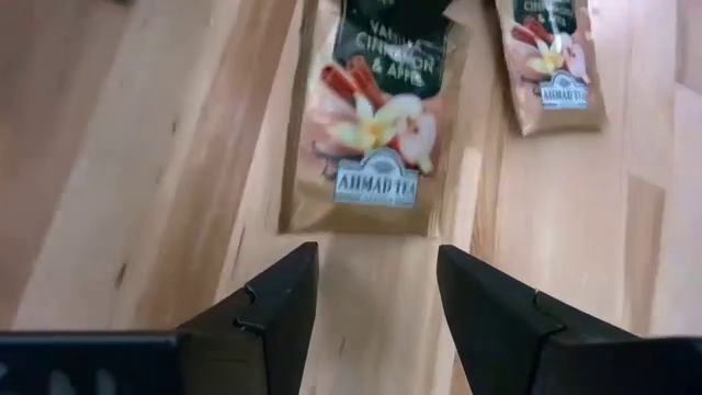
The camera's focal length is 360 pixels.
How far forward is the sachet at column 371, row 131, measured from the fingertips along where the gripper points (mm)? 14 mm
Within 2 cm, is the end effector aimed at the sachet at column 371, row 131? no
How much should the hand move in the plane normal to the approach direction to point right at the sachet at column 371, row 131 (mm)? 5 mm left / 38 mm up
